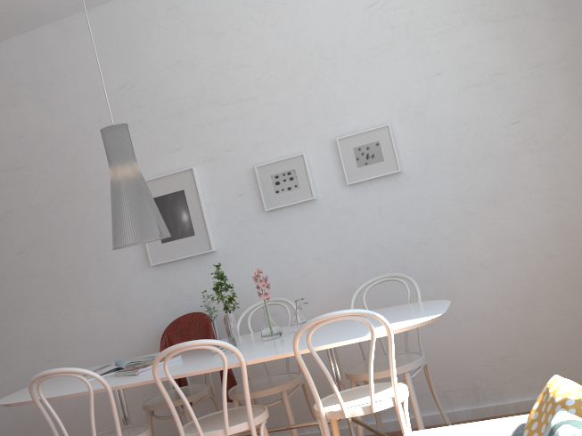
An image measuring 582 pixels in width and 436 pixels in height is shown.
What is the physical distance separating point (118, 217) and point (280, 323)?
1294mm

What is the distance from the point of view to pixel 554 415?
1707 millimetres

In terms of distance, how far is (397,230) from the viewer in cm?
449

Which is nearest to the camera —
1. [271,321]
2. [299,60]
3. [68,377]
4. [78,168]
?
[271,321]

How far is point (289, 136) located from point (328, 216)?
1.71 ft

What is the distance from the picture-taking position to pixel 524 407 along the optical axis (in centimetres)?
432

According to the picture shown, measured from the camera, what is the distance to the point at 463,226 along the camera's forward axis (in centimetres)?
439

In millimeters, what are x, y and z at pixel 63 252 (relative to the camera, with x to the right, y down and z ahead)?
(-1477, 223, 5082)

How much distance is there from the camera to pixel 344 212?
180 inches

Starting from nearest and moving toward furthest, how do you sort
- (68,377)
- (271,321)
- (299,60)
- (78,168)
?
(271,321) < (68,377) < (299,60) < (78,168)

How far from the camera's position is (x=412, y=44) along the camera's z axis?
4.42m

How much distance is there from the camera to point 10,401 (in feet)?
12.3

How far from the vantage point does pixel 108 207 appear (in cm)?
498

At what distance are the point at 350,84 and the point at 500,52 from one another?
2.69 feet

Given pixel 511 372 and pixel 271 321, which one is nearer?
pixel 271 321

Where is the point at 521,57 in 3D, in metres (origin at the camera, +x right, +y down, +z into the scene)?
(1.22, -0.85, 4.26)

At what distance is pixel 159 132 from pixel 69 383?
5.50 feet

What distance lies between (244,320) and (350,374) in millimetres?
1116

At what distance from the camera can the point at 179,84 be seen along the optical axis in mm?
4803

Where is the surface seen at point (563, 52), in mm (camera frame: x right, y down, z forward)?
(1419, -859, 4208)

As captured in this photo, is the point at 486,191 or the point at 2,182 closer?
the point at 486,191

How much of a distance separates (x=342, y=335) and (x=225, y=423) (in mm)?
614
